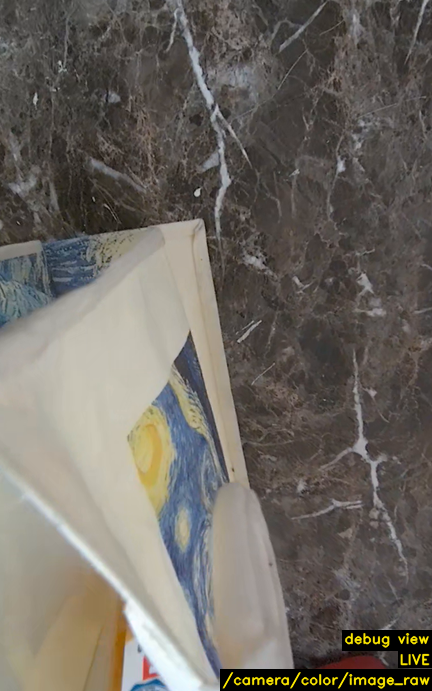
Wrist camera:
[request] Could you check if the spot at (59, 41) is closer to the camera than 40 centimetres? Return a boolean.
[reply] True
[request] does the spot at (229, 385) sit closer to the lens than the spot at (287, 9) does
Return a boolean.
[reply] False
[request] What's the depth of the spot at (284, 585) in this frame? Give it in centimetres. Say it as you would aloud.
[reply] Forty-six centimetres.
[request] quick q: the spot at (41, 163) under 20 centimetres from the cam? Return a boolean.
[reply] False
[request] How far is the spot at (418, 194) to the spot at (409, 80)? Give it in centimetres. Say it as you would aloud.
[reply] Eight centimetres.
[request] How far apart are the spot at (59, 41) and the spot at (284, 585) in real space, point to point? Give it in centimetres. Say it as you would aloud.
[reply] Fifty-two centimetres.
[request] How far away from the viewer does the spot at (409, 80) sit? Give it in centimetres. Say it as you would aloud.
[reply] Thirty-two centimetres.
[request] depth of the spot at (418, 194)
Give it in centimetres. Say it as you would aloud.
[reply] Thirty-five centimetres.
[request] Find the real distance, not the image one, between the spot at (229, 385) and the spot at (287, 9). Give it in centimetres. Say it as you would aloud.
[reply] Twenty-eight centimetres.
